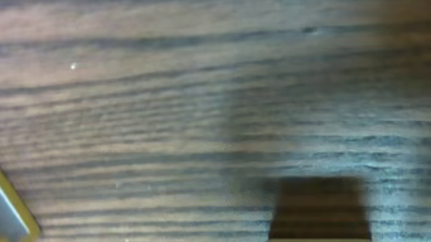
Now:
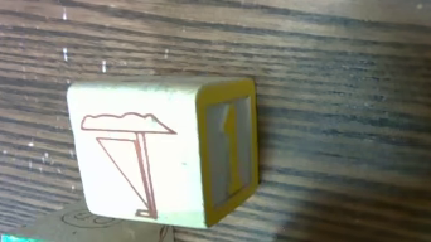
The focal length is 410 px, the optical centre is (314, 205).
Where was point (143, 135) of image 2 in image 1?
out of view
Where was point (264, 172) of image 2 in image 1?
[44, 219]
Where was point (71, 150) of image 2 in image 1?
out of view
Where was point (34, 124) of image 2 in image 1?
out of view
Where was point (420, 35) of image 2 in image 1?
[87, 90]
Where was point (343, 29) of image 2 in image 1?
[29, 98]
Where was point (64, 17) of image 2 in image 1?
out of view
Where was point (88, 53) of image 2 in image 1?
out of view
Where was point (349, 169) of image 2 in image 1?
[98, 203]
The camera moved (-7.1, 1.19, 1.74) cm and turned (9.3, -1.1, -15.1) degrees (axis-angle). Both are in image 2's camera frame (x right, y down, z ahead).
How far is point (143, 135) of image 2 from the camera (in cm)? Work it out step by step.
Same point in image 1: out of view, so can't triangulate
Depth ≈ 8.2 cm
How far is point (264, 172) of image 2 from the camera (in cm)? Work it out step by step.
Same point in image 1: (44, 219)
Lens distortion: small
Without the rotation = (44, 219) rotated by (-9.3, 1.1, 15.1) degrees = (51, 215)
Shift in x = 51 − 264 = -213 px
Pixels from centre = 51 − 314 = -263 px
Depth = (focal length × move right − pixels from centre × move ahead) / shift = (410 × (-7.1) − (-263) × 1.74) / (-213) = (-2911 − (-457.62)) / (-213) = -2453.38 / (-213) = 11.5 cm
